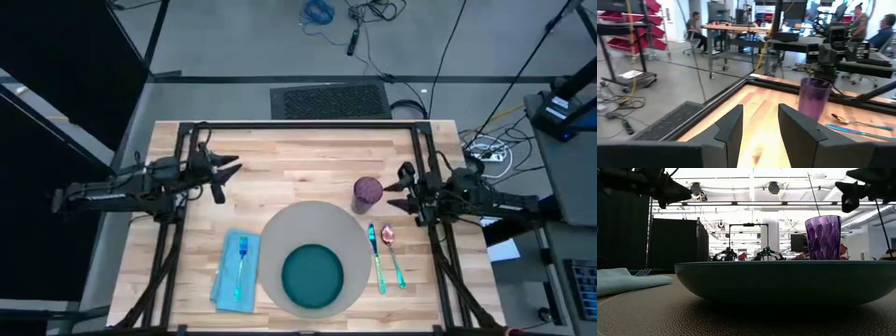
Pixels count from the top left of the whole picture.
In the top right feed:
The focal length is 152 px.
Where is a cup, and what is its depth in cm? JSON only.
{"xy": [813, 98], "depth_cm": 42.4}
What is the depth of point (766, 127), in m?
0.498
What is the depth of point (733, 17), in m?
4.241
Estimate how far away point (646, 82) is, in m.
2.614
